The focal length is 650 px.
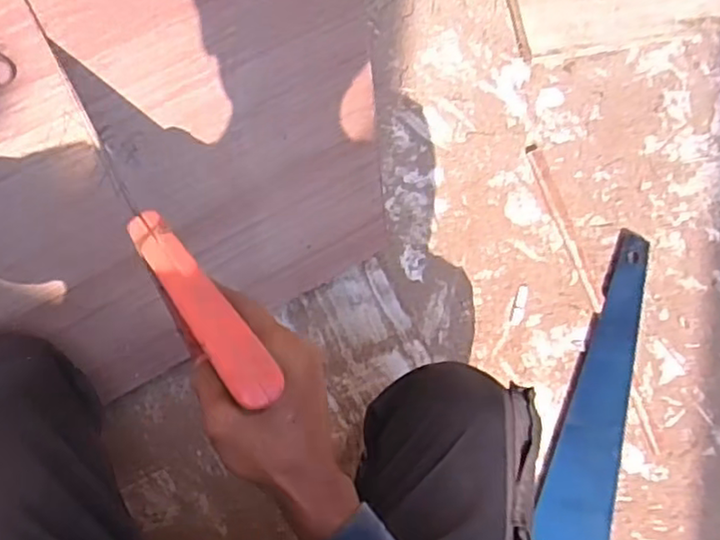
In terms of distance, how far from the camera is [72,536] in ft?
1.33

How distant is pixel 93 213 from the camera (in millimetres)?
494

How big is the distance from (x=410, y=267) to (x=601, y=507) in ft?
1.25

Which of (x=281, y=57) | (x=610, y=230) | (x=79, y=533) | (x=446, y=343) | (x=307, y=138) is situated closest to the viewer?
(x=79, y=533)

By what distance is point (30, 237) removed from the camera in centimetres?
47.8

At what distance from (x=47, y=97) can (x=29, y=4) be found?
0.192ft

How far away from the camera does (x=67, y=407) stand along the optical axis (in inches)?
18.31

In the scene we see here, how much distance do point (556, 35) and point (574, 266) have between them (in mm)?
289

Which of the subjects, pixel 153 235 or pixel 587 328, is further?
pixel 587 328

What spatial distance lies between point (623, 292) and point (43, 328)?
691 mm

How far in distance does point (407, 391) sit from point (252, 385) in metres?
0.27

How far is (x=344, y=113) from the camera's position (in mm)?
596

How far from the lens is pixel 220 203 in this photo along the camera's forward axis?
57.2cm

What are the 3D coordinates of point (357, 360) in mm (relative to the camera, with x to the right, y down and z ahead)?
(-8, 108, 763)

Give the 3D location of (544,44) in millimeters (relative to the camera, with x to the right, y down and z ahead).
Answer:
(220, -275, 878)

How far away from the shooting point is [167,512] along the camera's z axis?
675 millimetres

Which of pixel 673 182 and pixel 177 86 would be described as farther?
pixel 673 182

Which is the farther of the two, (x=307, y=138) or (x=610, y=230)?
(x=610, y=230)

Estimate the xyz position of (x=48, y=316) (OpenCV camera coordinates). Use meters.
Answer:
(-0.270, 0.040, 0.528)

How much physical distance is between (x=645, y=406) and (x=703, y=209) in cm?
27.6

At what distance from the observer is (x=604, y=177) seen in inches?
35.49

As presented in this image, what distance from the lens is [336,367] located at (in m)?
0.76

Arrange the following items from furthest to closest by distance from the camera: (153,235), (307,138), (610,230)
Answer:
(610,230), (307,138), (153,235)
